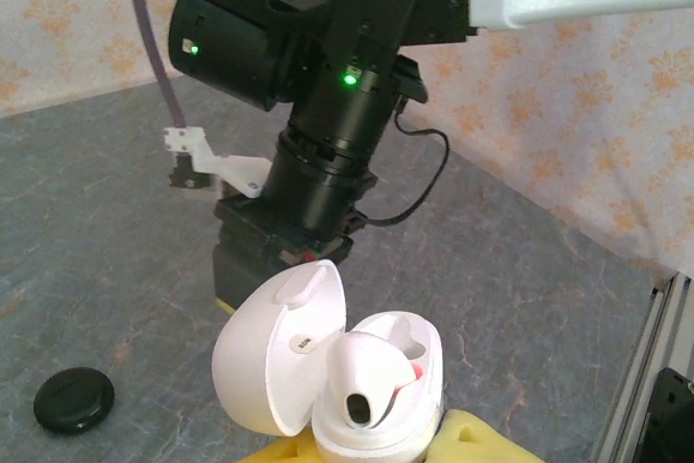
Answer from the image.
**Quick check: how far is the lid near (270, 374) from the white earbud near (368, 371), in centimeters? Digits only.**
1.5

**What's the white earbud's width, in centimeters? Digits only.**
1.3

